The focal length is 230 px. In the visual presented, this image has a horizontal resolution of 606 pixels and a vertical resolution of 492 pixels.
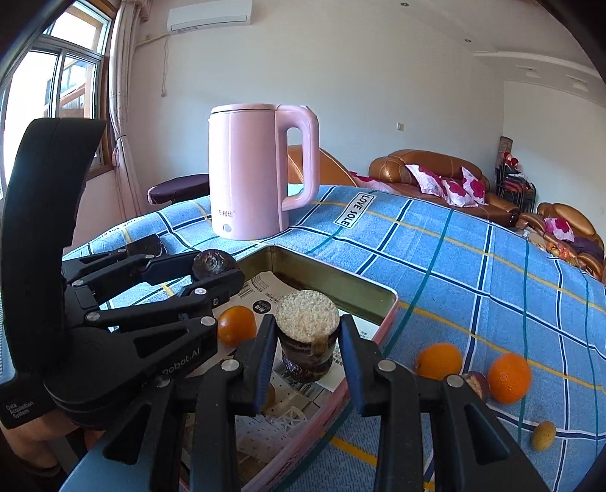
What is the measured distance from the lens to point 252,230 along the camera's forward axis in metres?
0.358

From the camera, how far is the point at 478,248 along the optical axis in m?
0.282

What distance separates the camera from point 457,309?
0.221m

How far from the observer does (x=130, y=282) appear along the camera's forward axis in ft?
0.410

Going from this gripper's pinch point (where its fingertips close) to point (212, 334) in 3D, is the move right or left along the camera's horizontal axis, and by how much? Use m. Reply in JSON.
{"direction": "left", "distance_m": 0.043}

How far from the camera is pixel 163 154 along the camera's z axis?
1739 millimetres

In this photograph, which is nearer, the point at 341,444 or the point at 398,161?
the point at 341,444

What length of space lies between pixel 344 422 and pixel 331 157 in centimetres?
126.2

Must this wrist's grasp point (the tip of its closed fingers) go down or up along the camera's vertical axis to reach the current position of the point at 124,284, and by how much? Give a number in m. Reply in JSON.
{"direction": "up", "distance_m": 0.021}

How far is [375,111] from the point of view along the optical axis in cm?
207.3

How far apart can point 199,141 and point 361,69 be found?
183.5 centimetres

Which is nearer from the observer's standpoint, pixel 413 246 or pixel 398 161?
pixel 413 246

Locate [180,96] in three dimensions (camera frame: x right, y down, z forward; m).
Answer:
(-1.151, -1.507, 1.506)

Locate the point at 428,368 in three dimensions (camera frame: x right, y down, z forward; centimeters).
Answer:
(9.2, 8.1, 14.4)

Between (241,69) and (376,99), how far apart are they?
4.725 feet

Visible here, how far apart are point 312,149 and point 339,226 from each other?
0.431 feet

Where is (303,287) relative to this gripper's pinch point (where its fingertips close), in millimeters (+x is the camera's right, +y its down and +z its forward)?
(-4, -7, 124)

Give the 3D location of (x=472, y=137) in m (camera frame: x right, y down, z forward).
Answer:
(2.496, -1.842, 2.458)

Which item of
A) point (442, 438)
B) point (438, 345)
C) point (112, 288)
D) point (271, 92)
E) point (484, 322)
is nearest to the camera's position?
point (442, 438)

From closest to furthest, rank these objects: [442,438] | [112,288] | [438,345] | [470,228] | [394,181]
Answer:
[442,438] → [112,288] → [438,345] → [470,228] → [394,181]

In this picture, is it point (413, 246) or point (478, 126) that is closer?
point (413, 246)

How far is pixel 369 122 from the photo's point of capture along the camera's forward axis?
6.976 feet

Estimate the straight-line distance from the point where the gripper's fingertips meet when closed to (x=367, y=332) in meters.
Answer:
0.092

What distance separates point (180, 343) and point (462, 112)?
3.806 meters

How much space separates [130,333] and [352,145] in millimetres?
2547

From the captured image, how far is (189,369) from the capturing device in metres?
0.079

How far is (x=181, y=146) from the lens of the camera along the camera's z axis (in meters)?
1.765
